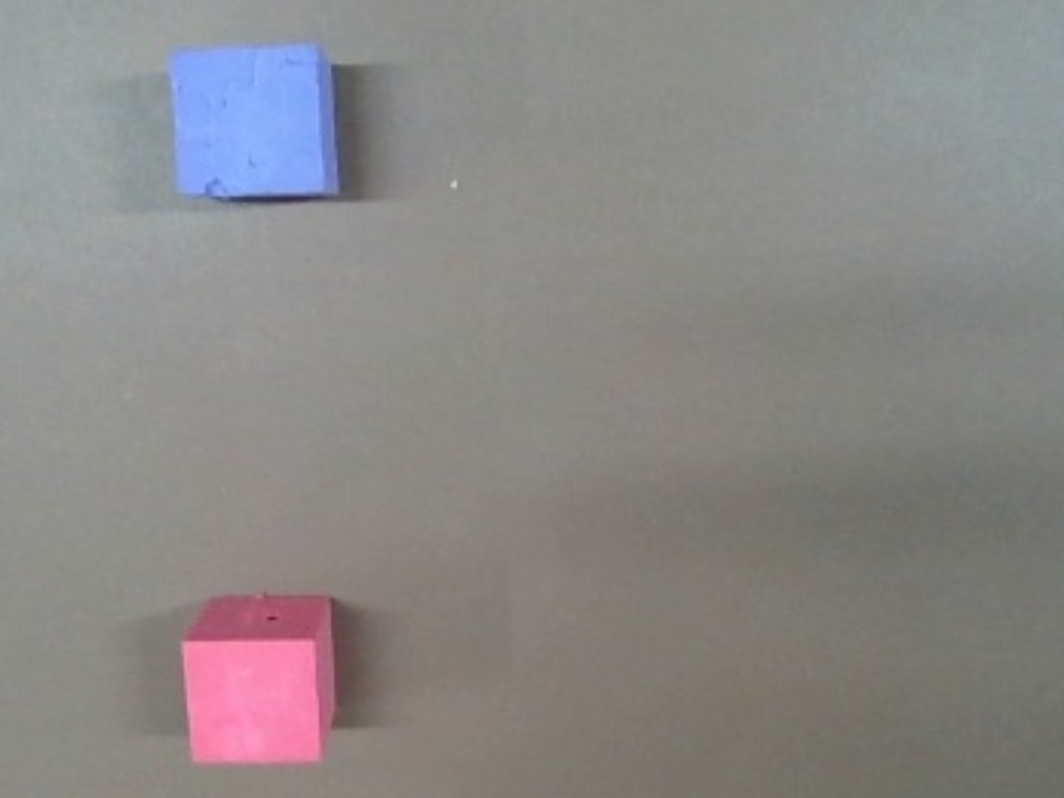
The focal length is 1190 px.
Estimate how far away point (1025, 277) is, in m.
0.55
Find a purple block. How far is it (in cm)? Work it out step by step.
Pixel: (249, 105)
Edge pixels: (176, 128), (332, 118)
Span in the image = sqrt((332 - 176)^2 + (128 - 118)^2) = 156 px
Physical span ≈ 6.4 cm
Distance = focal length * physical span / span in the image = 1190 * 6.4 / 156 = 48.8 cm
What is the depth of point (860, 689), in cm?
58.9
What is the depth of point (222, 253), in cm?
55.2
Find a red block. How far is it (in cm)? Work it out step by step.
Pixel: (259, 652)
Edge pixels: (259, 596), (259, 762)
Span in the image = 762 - 596 = 166 px
Physical span ≈ 7.8 cm
Distance = focal length * physical span / span in the image = 1190 * 7.8 / 166 = 55.9 cm
